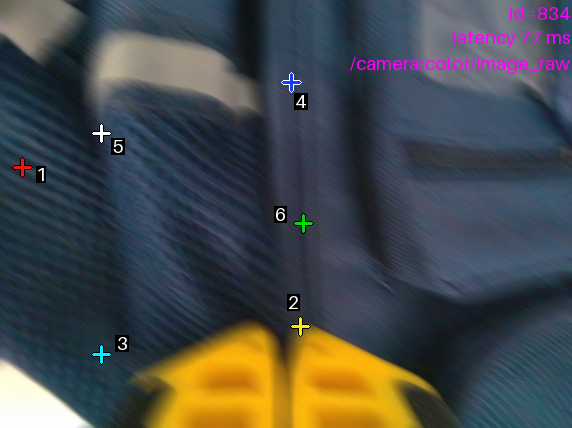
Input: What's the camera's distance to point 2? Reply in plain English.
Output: Point 2 is at a depth of 9.3 cm.
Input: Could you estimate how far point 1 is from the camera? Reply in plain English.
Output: The range from the camera to point 1 is 8.5 cm.
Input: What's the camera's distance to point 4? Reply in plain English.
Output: Point 4 is at a depth of 9.5 cm.
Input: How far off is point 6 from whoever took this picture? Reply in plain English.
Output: The distance between the lens and point 6 is 9.7 cm.
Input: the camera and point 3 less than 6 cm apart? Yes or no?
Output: No.
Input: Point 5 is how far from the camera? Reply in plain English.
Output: In camera coordinates, point 5 has a depth of 8.4 cm.
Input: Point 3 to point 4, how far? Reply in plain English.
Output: The Euclidean distance from point 3 to point 4 measures 8.7 cm.
